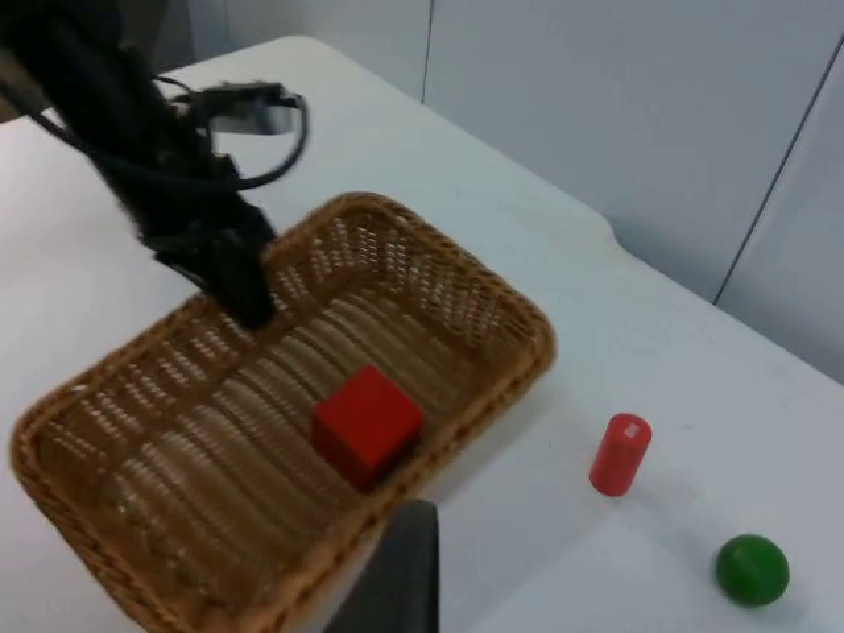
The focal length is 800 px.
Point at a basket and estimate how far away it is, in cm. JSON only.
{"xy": [514, 318], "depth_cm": 56.1}
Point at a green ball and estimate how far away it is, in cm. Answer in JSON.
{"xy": [753, 569], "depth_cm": 50.6}
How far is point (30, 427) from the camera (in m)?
0.476
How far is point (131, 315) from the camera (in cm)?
64.9
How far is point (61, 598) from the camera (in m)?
0.479
